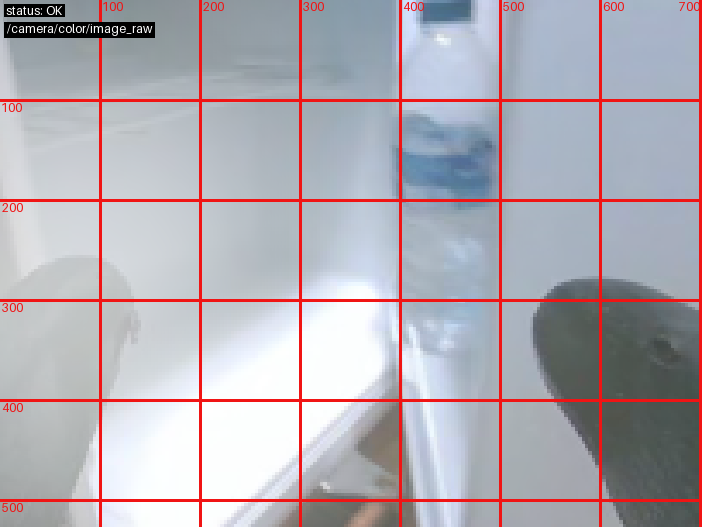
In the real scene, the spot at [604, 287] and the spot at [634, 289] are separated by 4 millimeters, point to point.
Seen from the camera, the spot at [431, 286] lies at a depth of 418 millimeters.
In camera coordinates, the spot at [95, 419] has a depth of 88 millimeters.
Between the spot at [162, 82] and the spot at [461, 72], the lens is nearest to the spot at [461, 72].
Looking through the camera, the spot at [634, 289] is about 90 millimeters away.
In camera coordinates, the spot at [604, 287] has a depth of 93 millimeters.
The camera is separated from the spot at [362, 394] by 451 millimeters.
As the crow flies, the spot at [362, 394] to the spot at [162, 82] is 264 millimeters.
